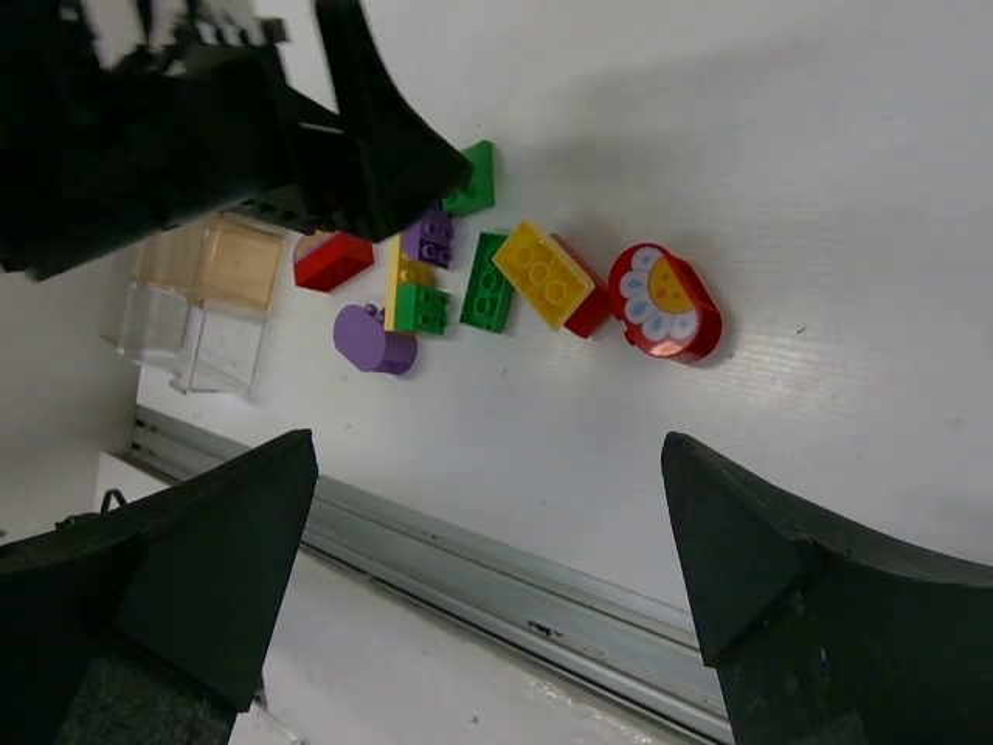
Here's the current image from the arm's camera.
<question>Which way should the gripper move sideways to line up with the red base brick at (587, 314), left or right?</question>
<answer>Right</answer>
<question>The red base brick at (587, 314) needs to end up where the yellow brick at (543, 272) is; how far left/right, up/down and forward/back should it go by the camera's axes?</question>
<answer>Left 0.024 m / up 0.024 m / forward 0.004 m</answer>
